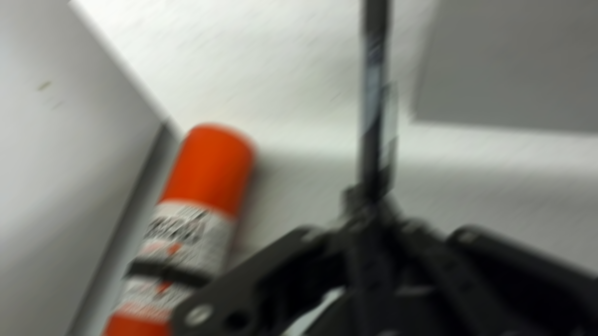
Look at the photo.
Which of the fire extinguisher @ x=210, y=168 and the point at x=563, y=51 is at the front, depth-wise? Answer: the point at x=563, y=51
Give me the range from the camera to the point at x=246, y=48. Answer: roughly 26.8 cm
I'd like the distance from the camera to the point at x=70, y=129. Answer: roughly 34.0 cm
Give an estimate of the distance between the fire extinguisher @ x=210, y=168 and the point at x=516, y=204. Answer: roughly 32.8 cm
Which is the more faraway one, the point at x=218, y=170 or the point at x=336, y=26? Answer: the point at x=218, y=170
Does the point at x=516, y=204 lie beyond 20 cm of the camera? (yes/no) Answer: yes
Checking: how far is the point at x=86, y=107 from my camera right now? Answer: roughly 35.0 cm
